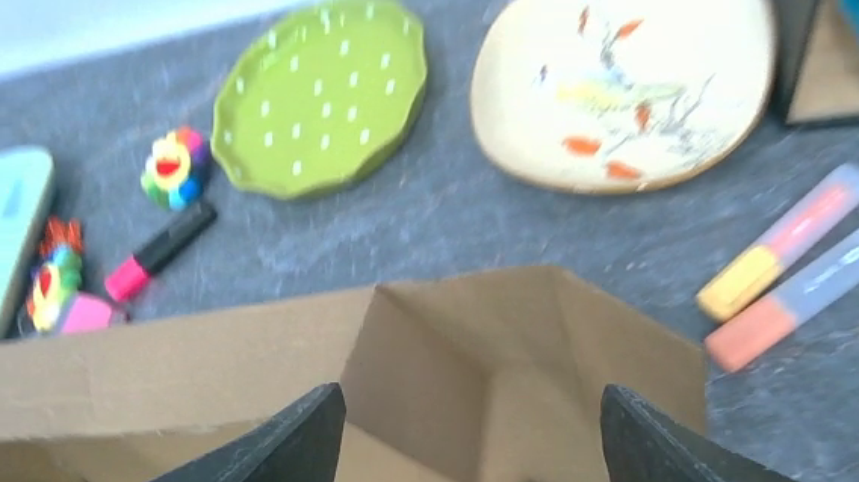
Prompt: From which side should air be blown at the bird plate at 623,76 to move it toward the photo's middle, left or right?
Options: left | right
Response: right

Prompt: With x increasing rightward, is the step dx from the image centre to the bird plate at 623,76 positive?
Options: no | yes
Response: yes

